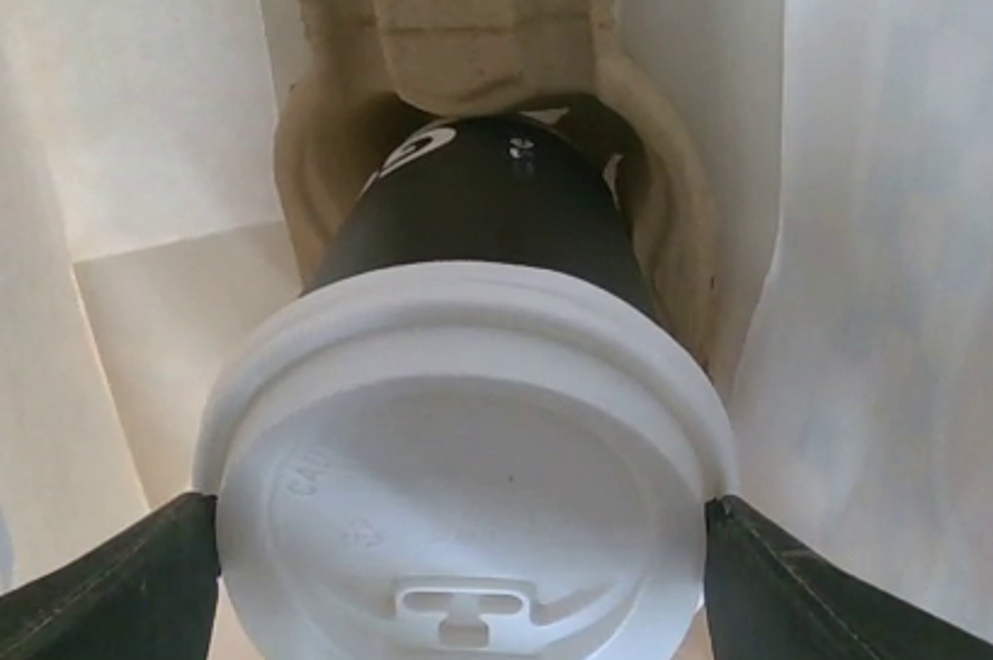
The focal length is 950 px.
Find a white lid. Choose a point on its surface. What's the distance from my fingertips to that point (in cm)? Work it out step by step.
Where the fingertips would meet: pixel (463, 517), depth ~ 14.9 cm
White lid: pixel (462, 464), depth ~ 13.1 cm
Ahead = object depth - fingertip depth = 13.1 - 14.9 = -1.8 cm
Right of the fingertips ~ 0.1 cm
Down from the fingertips ~ -0.9 cm
Straight-line distance = sqrt(ahead**2 + right**2 + down**2) = sqrt((-1.8)**2 + 0.1**2 + (-0.9)**2) = 2.0 cm
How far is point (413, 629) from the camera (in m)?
0.149
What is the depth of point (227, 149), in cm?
24.0
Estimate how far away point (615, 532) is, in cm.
13.7
